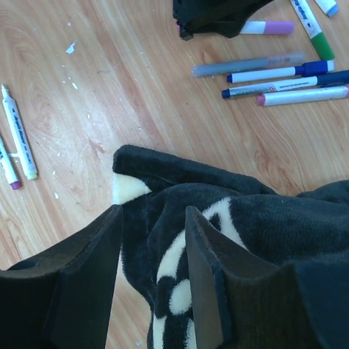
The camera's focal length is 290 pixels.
[request] Relative to the gripper, how far over to the left or right is the black flowered blanket seen at (280, 214)? Tell me briefly.
[reply] Just about 3.6 in to the right.
[request] The black flowered blanket seen at (280, 214): how far in front of the fingers, along the direction the hand points? Tell me briefly.
[reply] 1.4 in along the approach axis.
